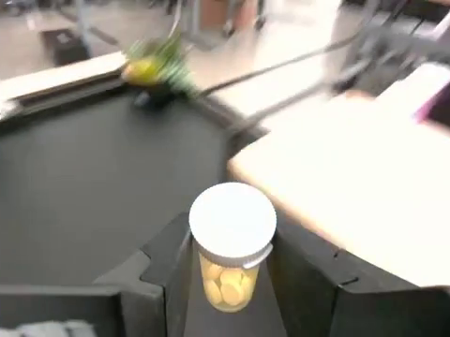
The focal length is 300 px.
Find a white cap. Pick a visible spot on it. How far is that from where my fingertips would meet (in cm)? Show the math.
Where the fingertips would meet: pixel (226, 222), depth ≈ 10.9 cm
White cap: pixel (232, 211), depth ≈ 9.2 cm
Forward = object depth − fingertip depth = 9.2 − 10.9 = -1.7 cm
Right of the fingertips ≈ 0.0 cm
Down from the fingertips ≈ -0.6 cm
Distance = √(forward² + right² + down²) = √((-1.7)² + 0.0² + (-0.6)²) = 1.8 cm
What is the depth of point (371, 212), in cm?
22.3
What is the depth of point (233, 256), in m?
0.083
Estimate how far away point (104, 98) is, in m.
0.606
